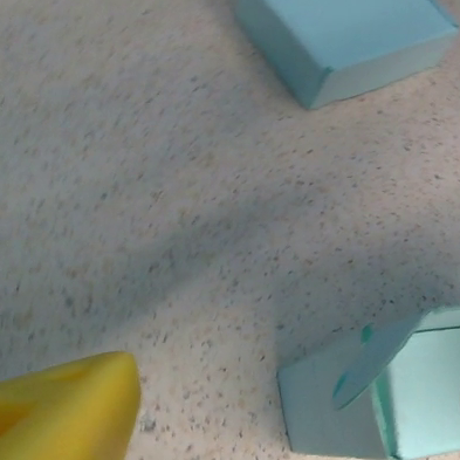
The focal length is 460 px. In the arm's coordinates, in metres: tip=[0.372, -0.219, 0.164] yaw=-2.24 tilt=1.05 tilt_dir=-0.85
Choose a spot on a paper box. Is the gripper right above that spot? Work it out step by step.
Paper box: pixel (377, 396)
Spot straight below the gripper: (205, 440)
Offset right in the picture ≈ 0.043 m
Offset up in the picture ≈ 0.007 m
Picture right, in the arm's axes = (cos(yaw), sin(yaw)) = (cos(-2.24), sin(-2.24)) = (-0.620, -0.784)
Picture up, in the arm's axes = (-sin(yaw), cos(yaw)) = (0.784, -0.620)
Move = offset right × picture right + offset up × picture up = 0.043 × (-0.620, -0.784) + 0.007 × (0.784, -0.620) = (-0.021, -0.038) m
Goal = tip + move = (0.372, -0.219) + (-0.021, -0.038) = (0.351, -0.257) m
Length of the move = √((-0.021)² + (-0.038)²) = 0.043 m
Lined up (within 0.02 m)? 0.043 ≥ 0.02, so no
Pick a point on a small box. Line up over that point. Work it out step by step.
Small box: pixel (343, 27)
Spot straight below the gripper: (205, 440)
Offset right in the picture ≈ 0.063 m
Offset up in the picture ≈ 0.267 m
Picture right, in the arm's axes = (cos(yaw), sin(yaw)) = (cos(-2.24), sin(-2.24)) = (-0.620, -0.784)
Picture up, in the arm's axes = (-sin(yaw), cos(yaw)) = (0.784, -0.620)
Move = offset right × picture right + offset up × picture up = 0.063 × (-0.620, -0.784) + 0.267 × (0.784, -0.620) = (0.170, -0.215) m
Goal = tip + move = (0.372, -0.219) + (0.170, -0.215) = (0.542, -0.434) m
Length of the move = √(0.170² + (-0.215)²) = 0.274 m
Lined up before moving (within 0.02 m)? 0.274 ≥ 0.02, so no
